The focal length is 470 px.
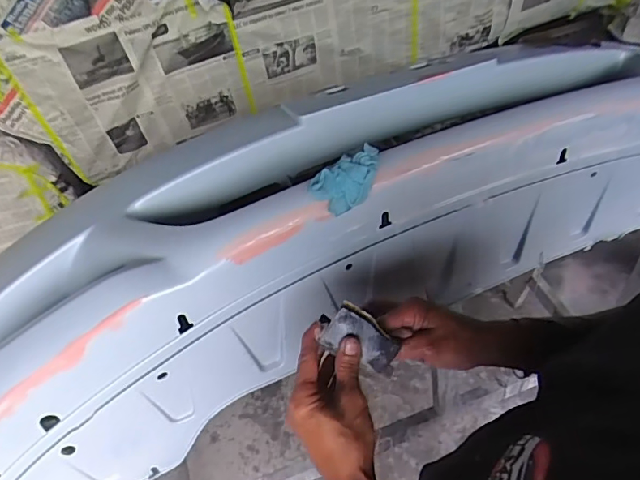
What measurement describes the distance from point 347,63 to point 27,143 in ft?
3.564

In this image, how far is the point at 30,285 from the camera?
2.090ft

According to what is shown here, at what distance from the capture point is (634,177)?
698 mm

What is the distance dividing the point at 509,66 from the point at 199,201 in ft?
1.690

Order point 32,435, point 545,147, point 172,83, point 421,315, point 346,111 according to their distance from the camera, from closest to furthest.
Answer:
point 421,315 < point 32,435 < point 545,147 < point 346,111 < point 172,83

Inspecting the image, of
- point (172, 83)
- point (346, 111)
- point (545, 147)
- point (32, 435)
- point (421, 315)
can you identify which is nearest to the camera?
point (421, 315)

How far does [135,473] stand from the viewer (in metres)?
0.619

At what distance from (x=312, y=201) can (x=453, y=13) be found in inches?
51.88

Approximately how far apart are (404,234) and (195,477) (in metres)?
1.136

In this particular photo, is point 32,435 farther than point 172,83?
No

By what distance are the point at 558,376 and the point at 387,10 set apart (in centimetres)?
130.3

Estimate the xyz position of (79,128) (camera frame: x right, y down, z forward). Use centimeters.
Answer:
(-76.6, -35.4, 149.3)

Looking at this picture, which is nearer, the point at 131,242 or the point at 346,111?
the point at 131,242

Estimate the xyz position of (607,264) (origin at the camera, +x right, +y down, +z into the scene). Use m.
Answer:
(0.972, 0.084, 1.593)

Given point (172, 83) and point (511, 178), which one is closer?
point (511, 178)

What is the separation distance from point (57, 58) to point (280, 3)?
662 mm

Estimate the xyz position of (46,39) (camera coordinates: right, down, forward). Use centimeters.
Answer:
(-77.0, -56.6, 132.4)

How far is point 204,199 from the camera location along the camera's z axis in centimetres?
67.3

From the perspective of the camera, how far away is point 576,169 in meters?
0.640

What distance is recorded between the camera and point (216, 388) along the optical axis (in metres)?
0.599

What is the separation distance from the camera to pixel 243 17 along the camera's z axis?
1.426m

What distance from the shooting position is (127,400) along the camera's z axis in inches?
21.60

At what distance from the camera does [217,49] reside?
1459 millimetres
